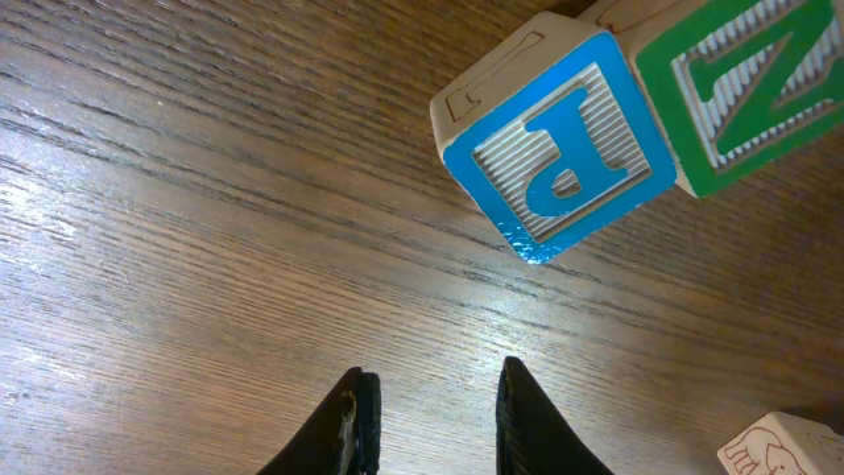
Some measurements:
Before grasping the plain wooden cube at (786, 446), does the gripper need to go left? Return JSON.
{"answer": false}

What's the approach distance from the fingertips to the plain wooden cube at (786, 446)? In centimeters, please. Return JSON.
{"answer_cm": 2.9}

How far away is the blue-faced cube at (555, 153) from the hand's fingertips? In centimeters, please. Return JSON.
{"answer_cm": 5.9}

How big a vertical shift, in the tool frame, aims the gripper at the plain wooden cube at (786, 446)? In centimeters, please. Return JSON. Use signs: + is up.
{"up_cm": -5.6}

